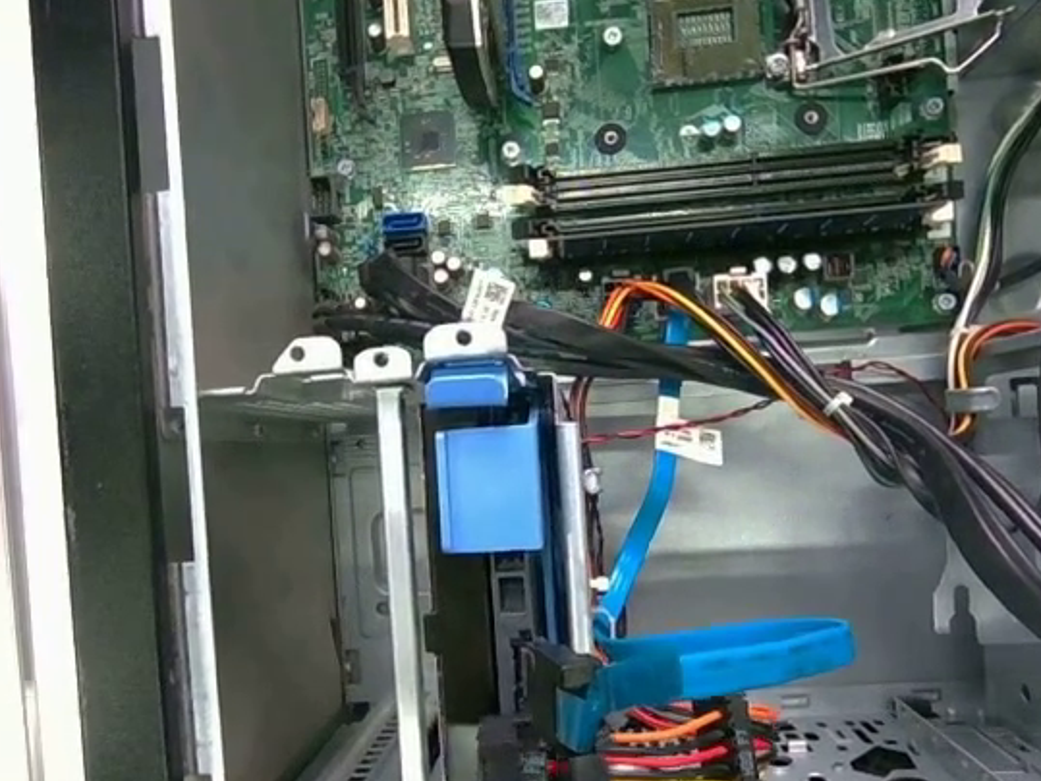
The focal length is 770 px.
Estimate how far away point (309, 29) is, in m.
0.30
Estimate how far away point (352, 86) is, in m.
0.30
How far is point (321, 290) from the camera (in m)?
0.30
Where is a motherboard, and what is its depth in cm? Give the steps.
Position in the image: (582, 138)
Edges: (311, 157), (958, 157)
Span in pixels = 958 − 311 = 647 px
True span ≈ 23.8 cm
Depth = focal length × true span / span in pixels = 770 × 23.8 / 647 = 28.3 cm
